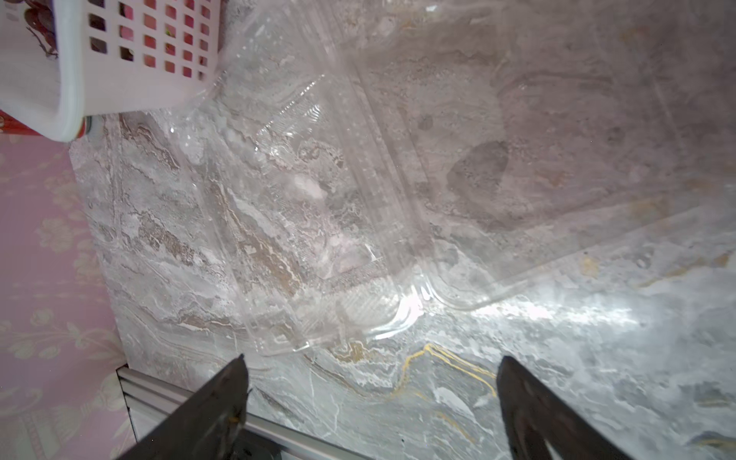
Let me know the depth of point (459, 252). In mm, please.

163 millimetres

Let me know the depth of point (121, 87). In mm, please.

155 millimetres

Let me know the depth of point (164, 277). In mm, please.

337 millimetres

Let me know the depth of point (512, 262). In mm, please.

151 millimetres

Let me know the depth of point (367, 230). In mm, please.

190 millimetres

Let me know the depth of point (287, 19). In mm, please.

189 millimetres

